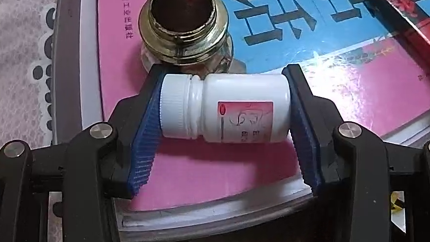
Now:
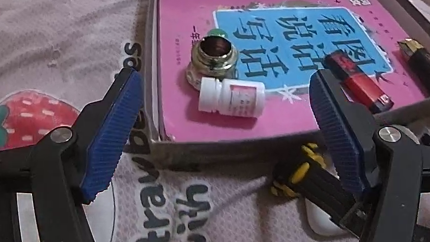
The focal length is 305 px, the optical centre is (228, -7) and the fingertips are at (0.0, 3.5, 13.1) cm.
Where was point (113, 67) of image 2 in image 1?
[30, 56]
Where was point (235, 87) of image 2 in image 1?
[230, 108]
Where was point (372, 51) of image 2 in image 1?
out of view
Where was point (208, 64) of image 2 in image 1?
[171, 47]
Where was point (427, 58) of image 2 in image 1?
out of view
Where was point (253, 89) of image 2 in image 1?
[264, 108]
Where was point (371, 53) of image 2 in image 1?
out of view
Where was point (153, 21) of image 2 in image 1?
out of view
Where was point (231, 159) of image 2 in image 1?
[236, 230]
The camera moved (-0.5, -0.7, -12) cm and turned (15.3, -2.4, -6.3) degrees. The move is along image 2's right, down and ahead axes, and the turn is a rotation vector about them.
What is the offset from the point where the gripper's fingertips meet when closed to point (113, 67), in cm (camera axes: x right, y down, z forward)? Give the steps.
Same point in image 1: (30, 56)
Lens distortion: too large to triangulate
Depth ≈ 24.6 cm
Right of the camera ≈ -10.0 cm
Down from the camera ≈ 6.4 cm
From the fingertips = (right, down, depth) - fingertips = (-10.0, 6.4, 24.6) - (0.0, 3.5, 13.1) = (-10.0, 2.9, 11.5) cm
Is that point where the fingertips would close? no
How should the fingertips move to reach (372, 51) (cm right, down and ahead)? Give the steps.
Same point in image 1: out of view, so can't triangulate
Depth ≈ 29.8 cm
Right of the camera ≈ 15.4 cm
Down from the camera ≈ 6.2 cm
From the fingertips = (right, down, depth) - fingertips = (15.4, 6.2, 29.8) - (0.0, 3.5, 13.1) = (15.4, 2.7, 16.7) cm
Is that point where the fingertips would close? no
